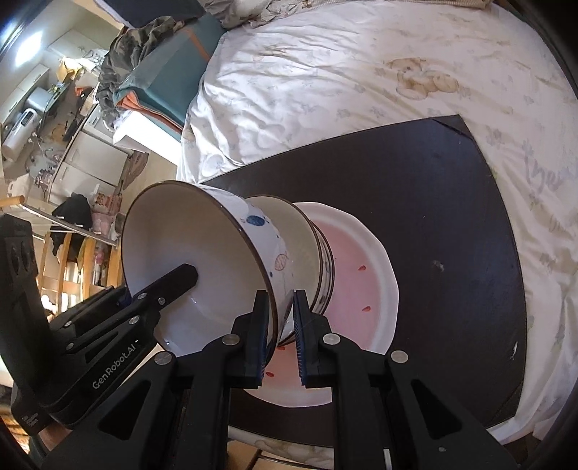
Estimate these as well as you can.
What is the direct line distance between the white printed sheet at column 361, row 72 and pixel column 249, row 57? In inches, please.
14.5 in.
Which sits in front relative to the camera, the white printed sheet at column 361, row 72 or pixel column 263, row 414?
Pixel column 263, row 414.
How far does the dark mat at column 433, row 203 lie from the point of view of this shot? In inches, please.
7.8 in.
I need to know which is nearer the camera, pixel column 266, row 58 or pixel column 314, row 205.
Pixel column 314, row 205.
Determine whether pixel column 295, row 372 is positioned at a distance of less than 20 in from the camera. True or false?
True.
